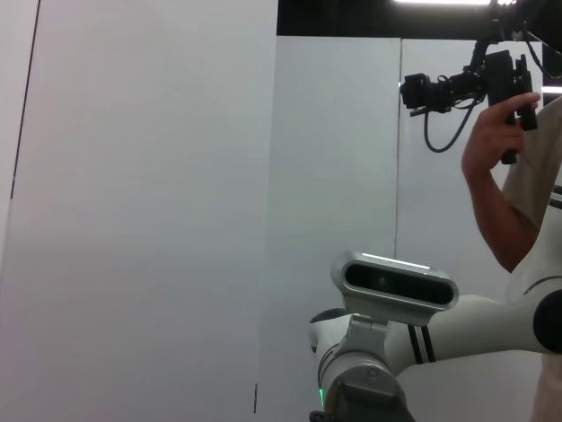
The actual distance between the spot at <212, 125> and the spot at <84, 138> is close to 20.9 centimeters.
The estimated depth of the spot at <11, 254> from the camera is 87.4 centimeters.
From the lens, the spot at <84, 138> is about 90.5 centimeters away.
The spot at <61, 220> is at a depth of 88.8 centimeters.
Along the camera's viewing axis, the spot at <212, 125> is 92.5 centimeters out.
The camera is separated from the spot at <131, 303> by 88.2 centimeters.
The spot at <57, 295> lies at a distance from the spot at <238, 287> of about 28.5 centimeters.
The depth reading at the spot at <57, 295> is 87.3 centimeters.
